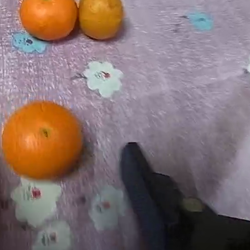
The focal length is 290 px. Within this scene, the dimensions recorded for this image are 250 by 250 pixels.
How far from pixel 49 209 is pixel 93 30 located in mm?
104

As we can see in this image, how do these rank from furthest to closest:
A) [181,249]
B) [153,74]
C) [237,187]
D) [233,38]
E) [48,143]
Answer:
1. [233,38]
2. [153,74]
3. [237,187]
4. [48,143]
5. [181,249]

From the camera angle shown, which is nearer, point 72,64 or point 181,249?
point 181,249

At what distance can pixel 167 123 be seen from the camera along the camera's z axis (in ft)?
0.516

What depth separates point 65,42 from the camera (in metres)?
0.168

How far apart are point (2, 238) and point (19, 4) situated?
0.499 feet

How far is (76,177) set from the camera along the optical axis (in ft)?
0.434

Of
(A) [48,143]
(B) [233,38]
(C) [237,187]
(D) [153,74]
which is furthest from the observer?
(B) [233,38]

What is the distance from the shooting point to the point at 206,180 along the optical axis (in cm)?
14.5

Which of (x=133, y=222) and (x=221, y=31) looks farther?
(x=221, y=31)

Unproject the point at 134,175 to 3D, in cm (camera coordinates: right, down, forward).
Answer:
(0.4, 1.9, 10.5)

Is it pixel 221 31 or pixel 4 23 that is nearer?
pixel 4 23

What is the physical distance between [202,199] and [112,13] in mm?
114

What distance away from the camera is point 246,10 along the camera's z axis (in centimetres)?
22.2

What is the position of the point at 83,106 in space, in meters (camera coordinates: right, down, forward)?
(-0.022, -0.010, 0.151)

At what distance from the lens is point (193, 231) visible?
7.7 cm

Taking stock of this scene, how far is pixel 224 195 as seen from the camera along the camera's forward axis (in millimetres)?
144

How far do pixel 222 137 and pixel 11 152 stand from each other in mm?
114

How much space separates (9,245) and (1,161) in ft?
0.137

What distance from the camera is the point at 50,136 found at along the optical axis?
0.360 ft

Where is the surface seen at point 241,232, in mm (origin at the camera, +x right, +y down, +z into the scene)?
(39, 35, 83)

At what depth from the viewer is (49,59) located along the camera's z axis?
0.159 m

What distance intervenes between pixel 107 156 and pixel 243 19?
16.6 cm
